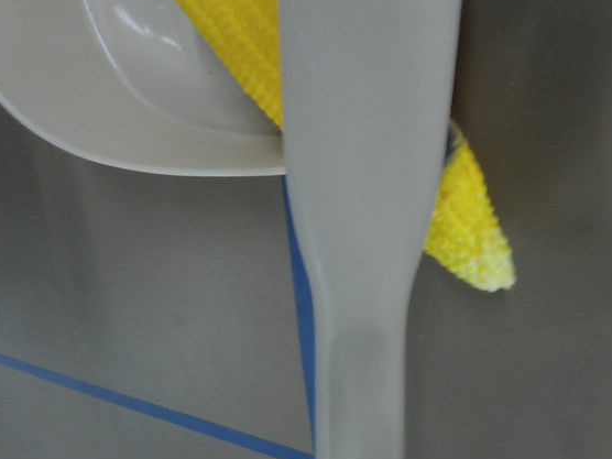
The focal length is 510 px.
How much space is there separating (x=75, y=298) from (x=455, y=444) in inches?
10.29

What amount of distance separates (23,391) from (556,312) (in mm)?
424

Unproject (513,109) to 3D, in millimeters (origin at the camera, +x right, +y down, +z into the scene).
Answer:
(71, -41, 173)

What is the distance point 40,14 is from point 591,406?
297 millimetres

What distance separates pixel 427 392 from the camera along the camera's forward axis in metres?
0.222

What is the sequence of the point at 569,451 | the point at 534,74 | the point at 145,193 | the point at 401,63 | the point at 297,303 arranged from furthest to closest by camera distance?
the point at 145,193 → the point at 297,303 → the point at 569,451 → the point at 534,74 → the point at 401,63

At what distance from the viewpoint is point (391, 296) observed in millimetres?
129

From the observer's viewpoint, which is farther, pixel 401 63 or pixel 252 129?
pixel 252 129

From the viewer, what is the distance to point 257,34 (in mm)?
181

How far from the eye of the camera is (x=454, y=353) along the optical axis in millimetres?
210

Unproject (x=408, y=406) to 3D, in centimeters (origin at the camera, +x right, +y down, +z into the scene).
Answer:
(4.6, 8.0, 22.9)

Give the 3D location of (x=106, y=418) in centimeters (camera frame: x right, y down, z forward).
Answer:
(-14.5, 13.7, 37.1)

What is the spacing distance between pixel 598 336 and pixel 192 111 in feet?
0.637

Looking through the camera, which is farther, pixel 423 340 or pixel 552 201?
pixel 423 340

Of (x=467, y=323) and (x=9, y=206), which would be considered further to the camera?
(x=9, y=206)

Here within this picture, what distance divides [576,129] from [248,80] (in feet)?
0.380

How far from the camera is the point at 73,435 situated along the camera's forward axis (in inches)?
15.92

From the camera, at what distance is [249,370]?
0.278 meters

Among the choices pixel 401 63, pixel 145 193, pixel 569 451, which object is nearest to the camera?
pixel 401 63

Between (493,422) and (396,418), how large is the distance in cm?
9.1

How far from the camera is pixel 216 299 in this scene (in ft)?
0.909

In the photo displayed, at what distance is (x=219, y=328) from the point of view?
282 millimetres

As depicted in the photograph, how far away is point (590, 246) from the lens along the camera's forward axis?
172 millimetres
